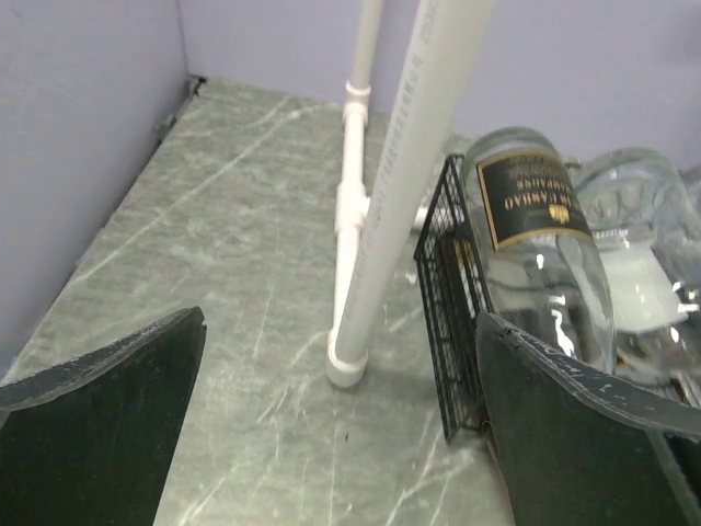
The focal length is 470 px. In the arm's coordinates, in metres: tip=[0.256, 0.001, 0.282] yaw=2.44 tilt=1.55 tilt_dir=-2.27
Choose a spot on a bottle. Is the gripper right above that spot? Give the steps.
Bottle: at (535, 243)
Spot straight below the gripper: (298, 504)
Error right in the image ≈ 0.134 m
Error up in the image ≈ 0.124 m
Image right, in the arm's axes = (cos(yaw), sin(yaw)) = (cos(2.44), sin(2.44)) = (-0.764, 0.645)
Image up, in the arm's axes = (-sin(yaw), cos(yaw)) = (-0.645, -0.764)
Move = error right × image right + error up × image up = 0.134 × (-0.764, 0.645) + 0.124 × (-0.645, -0.764) = (-0.182, -0.008) m
Target = tip + move = (0.256, 0.001) + (-0.182, -0.008) = (0.074, -0.007) m
Length of the move = √((-0.182)² + (-0.008)²) = 0.182 m
Lined up (within 0.02 m)? 0.182 ≥ 0.02, so no
